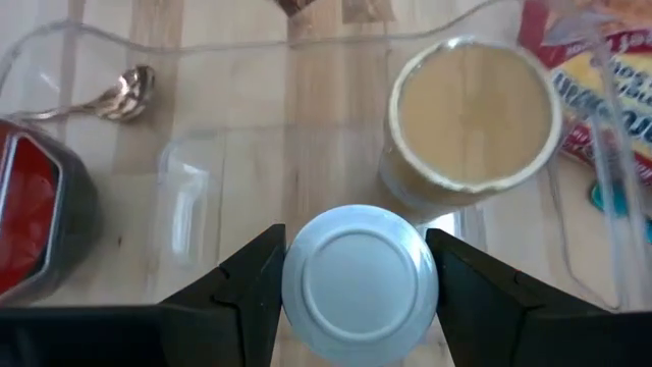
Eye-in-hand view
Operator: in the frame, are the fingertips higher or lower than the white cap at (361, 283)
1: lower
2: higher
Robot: 2
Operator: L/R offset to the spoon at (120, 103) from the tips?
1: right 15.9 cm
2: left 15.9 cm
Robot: 2
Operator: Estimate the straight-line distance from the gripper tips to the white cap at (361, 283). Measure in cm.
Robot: 2.2 cm
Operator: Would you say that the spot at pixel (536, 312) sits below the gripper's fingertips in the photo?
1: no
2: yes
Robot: 2
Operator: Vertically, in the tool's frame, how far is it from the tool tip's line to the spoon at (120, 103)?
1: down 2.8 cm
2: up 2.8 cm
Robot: 2
